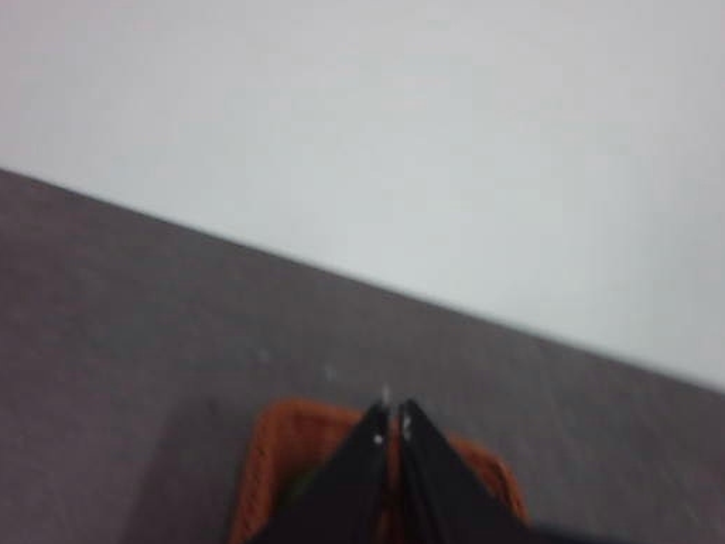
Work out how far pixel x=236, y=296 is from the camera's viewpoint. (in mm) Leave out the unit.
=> 678
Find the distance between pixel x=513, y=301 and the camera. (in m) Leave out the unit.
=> 0.810
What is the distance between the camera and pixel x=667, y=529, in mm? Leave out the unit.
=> 590
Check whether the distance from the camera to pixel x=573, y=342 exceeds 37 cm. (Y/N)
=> Y
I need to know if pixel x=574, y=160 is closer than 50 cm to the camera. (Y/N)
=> N
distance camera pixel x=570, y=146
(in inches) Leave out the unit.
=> 27.8
